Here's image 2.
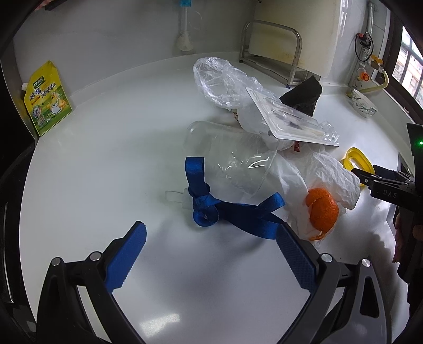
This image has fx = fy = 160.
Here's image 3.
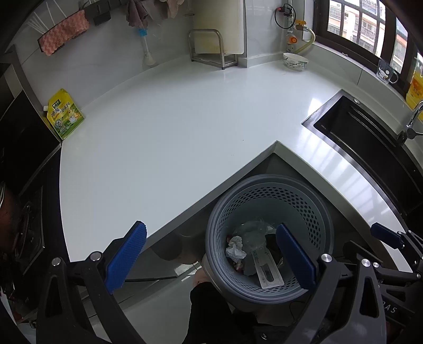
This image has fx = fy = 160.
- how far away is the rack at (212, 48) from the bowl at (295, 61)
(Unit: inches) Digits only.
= 13.3
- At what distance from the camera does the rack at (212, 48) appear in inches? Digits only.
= 18.7
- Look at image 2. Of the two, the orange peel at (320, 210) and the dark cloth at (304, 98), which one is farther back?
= dark cloth
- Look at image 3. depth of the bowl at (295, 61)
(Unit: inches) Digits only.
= 18.0
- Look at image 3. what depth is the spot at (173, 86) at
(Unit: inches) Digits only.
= 18.4
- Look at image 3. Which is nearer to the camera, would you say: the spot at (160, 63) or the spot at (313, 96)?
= spot at (313, 96)
